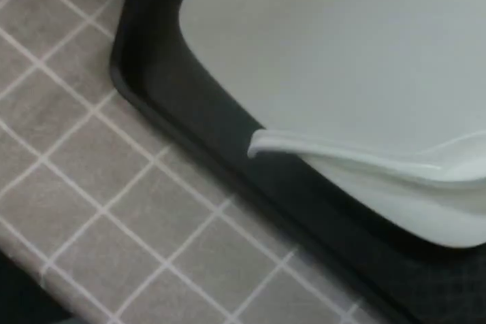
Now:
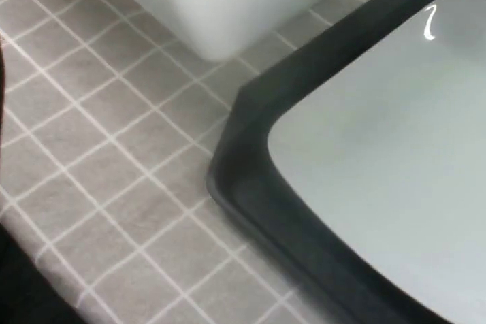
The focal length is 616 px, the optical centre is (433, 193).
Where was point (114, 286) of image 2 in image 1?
[18, 204]
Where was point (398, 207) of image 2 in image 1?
[344, 96]
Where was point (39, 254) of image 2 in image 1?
out of view
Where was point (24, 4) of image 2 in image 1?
out of view
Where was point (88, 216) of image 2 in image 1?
out of view
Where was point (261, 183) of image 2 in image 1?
[177, 71]
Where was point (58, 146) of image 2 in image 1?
out of view
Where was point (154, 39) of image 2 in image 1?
out of view
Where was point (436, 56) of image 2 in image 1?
out of view
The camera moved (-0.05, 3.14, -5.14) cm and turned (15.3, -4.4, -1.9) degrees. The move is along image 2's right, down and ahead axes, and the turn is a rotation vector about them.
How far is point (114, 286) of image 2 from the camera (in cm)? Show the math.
Same point in image 1: (18, 204)
Lens distortion: small
Without the rotation = (18, 204) rotated by (-15.3, 4.4, 1.9) degrees = (67, 356)
Disparity in y = 356 - 286 = 70 px
Pixels from centre = 356 - 193 = 163 px
Depth = (focal length * move down - pixels from centre * move ahead) / disparity = (616 * 3.14 - 163 * (-5.14)) / 70 = (1934.24 - (-837.82)) / 70 = 2772.06 / 70 = 39.6 cm
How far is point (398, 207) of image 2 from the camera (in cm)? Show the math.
Same point in image 1: (344, 96)
Lens distortion: small
Without the rotation = (344, 96) rotated by (-15.3, 4.4, 1.9) degrees = (393, 260)
Disparity in y = 260 - 207 = 53 px
Pixels from centre = 260 - 193 = 67 px
Depth = (focal length * move down - pixels from centre * move ahead) / disparity = (616 * 3.14 - 67 * (-5.14)) / 53 = (1934.24 - (-344.38)) / 53 = 2278.62 / 53 = 43.0 cm
